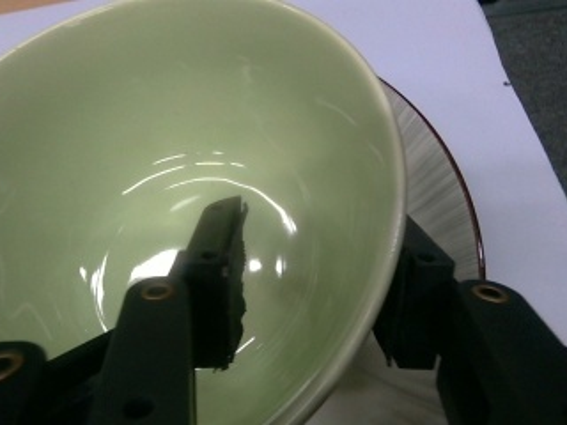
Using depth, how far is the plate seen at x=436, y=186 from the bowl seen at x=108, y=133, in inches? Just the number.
4.1
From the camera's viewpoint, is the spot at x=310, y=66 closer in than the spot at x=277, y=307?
Yes
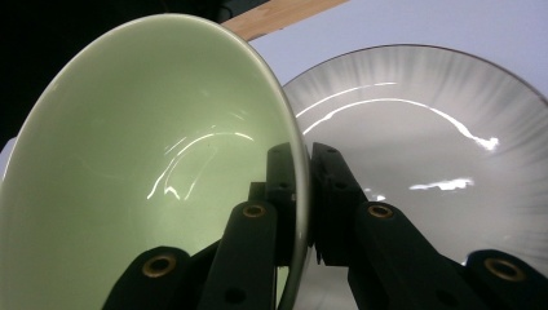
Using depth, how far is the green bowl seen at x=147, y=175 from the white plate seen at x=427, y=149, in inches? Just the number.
6.4
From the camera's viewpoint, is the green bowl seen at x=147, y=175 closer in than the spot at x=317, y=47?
Yes
